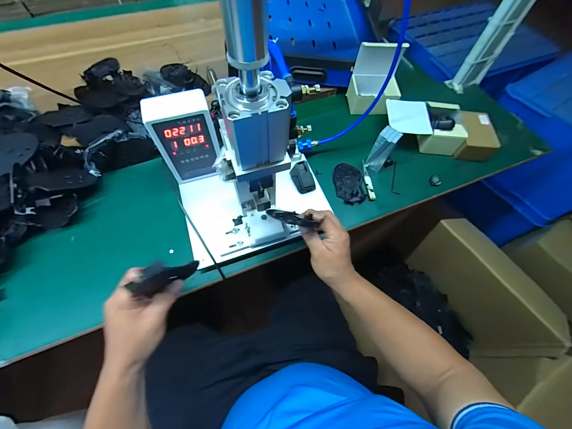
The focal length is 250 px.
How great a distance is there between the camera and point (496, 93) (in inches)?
42.11

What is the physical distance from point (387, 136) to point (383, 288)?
0.609 metres

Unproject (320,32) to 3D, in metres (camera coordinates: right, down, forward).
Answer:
(0.122, -0.645, 0.892)

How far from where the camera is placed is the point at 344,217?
57.7cm

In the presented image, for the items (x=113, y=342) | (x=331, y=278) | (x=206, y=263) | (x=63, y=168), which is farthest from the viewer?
(x=63, y=168)

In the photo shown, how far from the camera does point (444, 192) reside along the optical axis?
609 mm

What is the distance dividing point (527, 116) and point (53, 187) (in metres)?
1.442

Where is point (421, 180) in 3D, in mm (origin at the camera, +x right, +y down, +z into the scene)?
(342, -84, 634)

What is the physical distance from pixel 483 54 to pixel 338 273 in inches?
31.42

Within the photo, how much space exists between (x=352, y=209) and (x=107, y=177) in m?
0.574

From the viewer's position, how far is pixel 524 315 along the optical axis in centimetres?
69.5

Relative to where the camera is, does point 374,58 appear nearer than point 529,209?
Yes

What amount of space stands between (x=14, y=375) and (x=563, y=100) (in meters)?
2.118

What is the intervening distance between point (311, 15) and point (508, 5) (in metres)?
0.615

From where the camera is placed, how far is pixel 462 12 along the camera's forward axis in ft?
3.659

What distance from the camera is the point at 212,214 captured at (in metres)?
0.549

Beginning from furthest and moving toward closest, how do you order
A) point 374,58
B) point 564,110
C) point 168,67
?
point 564,110
point 168,67
point 374,58

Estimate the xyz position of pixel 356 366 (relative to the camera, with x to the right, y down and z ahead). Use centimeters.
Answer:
(16.7, 35.8, 59.2)

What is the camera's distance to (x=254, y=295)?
1.098m

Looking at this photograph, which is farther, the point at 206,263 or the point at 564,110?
the point at 564,110

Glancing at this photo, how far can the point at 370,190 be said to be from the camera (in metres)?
0.603

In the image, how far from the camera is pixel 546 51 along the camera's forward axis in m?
1.010

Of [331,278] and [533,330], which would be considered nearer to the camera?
[331,278]
